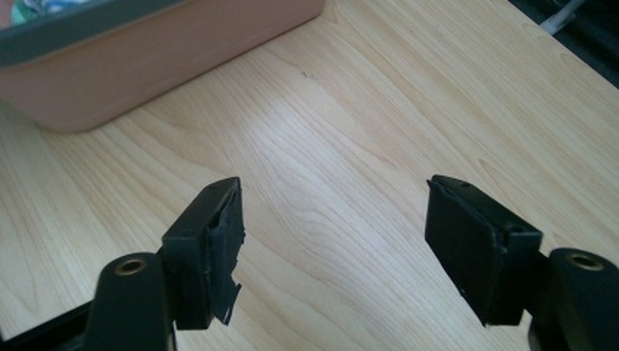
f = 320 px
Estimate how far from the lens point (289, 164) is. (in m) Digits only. 0.230
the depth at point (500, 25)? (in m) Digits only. 0.320
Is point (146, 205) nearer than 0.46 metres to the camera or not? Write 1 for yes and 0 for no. 1
